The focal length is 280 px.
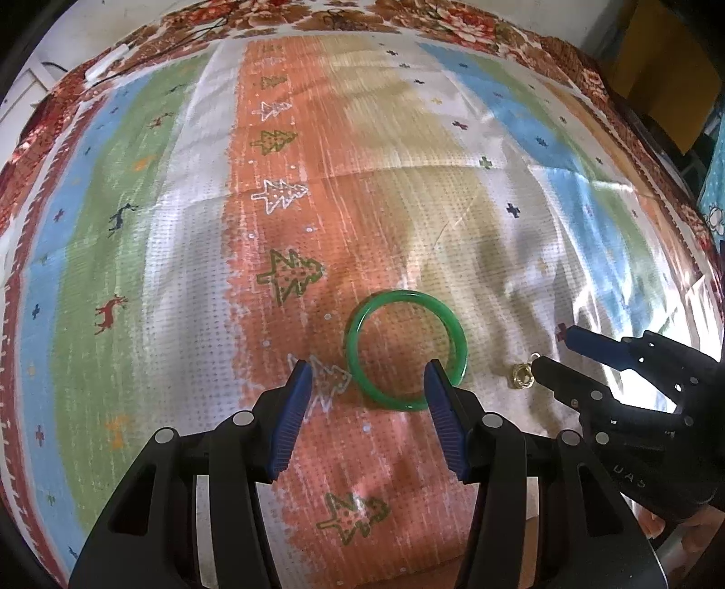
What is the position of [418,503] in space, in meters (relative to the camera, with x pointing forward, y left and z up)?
(0.128, -0.029, -0.118)

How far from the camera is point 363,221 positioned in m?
0.19

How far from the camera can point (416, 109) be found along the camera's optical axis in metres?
0.25

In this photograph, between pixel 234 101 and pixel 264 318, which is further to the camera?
pixel 234 101

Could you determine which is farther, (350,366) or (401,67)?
(401,67)

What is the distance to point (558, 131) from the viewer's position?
0.32m

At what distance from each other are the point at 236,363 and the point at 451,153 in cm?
24.6

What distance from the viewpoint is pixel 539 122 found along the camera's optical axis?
1.014 ft

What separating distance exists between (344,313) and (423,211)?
0.322 ft

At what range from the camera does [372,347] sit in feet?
0.53

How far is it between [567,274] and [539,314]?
0.195 ft

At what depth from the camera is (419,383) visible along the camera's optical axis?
15.6 cm

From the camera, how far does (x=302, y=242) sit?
0.584ft

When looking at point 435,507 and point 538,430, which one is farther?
point 538,430

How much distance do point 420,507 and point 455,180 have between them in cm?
24.4

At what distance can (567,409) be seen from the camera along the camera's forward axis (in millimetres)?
156

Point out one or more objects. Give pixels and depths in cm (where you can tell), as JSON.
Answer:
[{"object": "patterned cloth", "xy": [149, 254], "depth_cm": 15.4}, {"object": "green bangle", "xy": [406, 349]}]

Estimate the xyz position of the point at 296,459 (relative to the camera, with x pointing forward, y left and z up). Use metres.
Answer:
(0.129, 0.039, -0.086)
